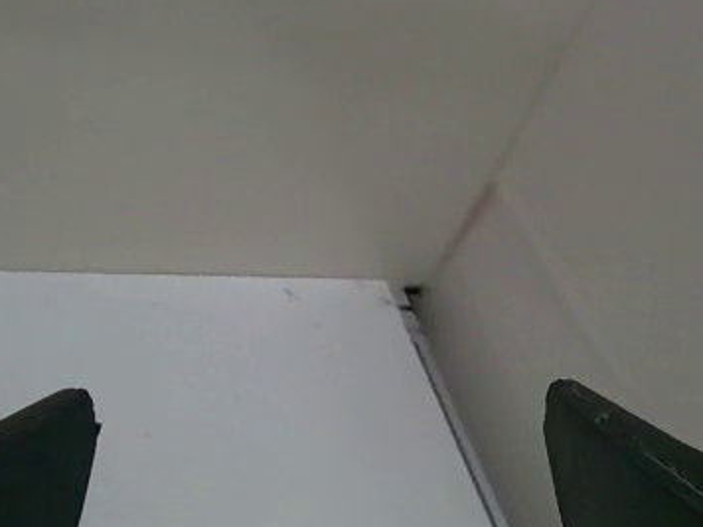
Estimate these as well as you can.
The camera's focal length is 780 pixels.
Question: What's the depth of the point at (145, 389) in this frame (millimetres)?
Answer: 613 millimetres.

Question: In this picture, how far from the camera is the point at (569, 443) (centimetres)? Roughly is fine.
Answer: About 13 centimetres from the camera.

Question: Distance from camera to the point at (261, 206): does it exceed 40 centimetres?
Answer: yes

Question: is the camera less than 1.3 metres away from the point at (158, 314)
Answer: yes

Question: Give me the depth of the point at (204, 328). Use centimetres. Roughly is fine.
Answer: Maybe 68 centimetres.

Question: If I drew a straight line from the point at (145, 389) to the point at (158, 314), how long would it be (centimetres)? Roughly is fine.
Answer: They're about 8 centimetres apart.

